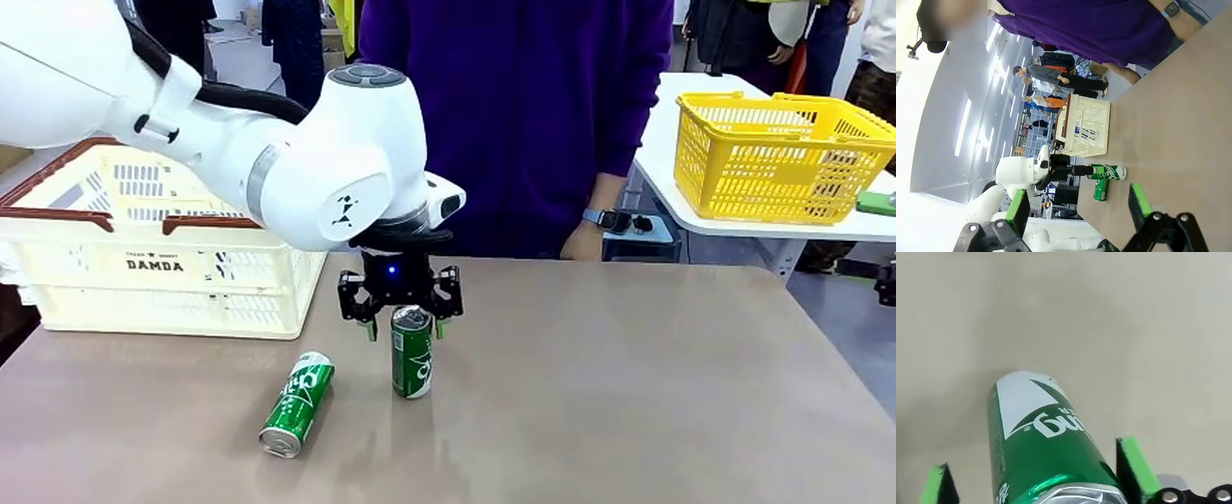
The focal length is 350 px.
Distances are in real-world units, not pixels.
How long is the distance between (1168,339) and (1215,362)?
0.053m

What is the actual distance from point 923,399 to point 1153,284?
0.595 ft

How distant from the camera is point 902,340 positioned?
8.26 inches

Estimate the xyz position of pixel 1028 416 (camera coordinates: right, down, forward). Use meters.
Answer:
(-0.016, 0.018, 0.157)

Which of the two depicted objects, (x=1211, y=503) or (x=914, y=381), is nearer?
(x=1211, y=503)

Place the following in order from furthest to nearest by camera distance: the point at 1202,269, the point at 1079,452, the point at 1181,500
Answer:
1. the point at 1202,269
2. the point at 1079,452
3. the point at 1181,500

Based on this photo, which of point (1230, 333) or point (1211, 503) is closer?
point (1211, 503)

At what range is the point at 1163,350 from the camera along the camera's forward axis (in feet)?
0.831

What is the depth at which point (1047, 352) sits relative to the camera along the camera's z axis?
23.4cm

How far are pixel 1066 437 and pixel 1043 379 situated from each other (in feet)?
0.290

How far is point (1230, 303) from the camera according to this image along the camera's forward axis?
0.257 meters

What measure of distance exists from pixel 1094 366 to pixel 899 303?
0.140 m

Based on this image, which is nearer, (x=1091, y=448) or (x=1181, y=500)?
(x=1181, y=500)

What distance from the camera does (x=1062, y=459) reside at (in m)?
0.120

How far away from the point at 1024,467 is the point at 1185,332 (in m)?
0.183

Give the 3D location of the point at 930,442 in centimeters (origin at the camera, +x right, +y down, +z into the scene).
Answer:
(-9.5, 4.7, 23.3)

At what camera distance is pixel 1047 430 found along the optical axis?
142 mm

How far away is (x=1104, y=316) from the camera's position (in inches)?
9.29

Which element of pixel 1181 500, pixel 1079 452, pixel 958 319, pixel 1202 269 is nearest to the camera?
pixel 1181 500

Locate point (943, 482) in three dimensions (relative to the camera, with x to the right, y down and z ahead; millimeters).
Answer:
(-45, 40, 123)

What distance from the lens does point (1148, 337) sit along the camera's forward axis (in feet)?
0.813

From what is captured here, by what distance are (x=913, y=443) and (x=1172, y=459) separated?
210mm

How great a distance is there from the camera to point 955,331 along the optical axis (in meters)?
0.216
